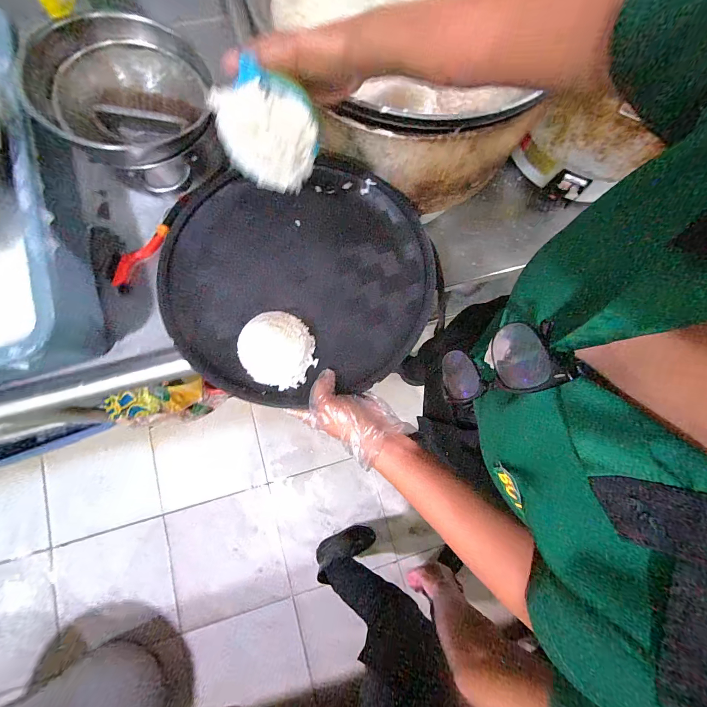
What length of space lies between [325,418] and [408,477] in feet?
0.354

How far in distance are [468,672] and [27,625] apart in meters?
1.726

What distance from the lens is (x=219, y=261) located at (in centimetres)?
44.0

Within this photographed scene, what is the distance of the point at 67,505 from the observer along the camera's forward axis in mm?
1274

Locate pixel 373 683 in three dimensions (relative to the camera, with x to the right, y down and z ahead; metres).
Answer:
(0.039, 0.647, 0.635)

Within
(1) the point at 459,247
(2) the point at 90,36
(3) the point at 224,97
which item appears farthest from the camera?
(1) the point at 459,247

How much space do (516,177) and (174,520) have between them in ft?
5.354

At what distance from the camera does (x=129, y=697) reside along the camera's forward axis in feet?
3.495

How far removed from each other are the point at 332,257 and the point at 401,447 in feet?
0.881

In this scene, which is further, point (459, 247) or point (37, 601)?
point (37, 601)

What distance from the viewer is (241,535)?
4.150ft

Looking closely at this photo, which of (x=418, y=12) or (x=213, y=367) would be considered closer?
(x=418, y=12)

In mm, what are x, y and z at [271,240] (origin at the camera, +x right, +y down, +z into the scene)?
(-114, -158, 454)

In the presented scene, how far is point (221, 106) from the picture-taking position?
26.7cm

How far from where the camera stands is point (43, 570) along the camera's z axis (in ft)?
4.295

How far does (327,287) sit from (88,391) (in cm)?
32.8

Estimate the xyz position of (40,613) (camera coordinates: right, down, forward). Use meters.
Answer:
(-1.195, 0.995, 1.237)

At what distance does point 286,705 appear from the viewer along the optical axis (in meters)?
1.278

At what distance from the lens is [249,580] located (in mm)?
1223

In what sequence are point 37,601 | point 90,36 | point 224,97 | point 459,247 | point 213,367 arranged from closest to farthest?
point 224,97 < point 213,367 < point 90,36 < point 459,247 < point 37,601

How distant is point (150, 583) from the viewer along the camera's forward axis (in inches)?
51.10

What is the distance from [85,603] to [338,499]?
102.4cm

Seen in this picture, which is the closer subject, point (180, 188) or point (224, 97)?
point (224, 97)
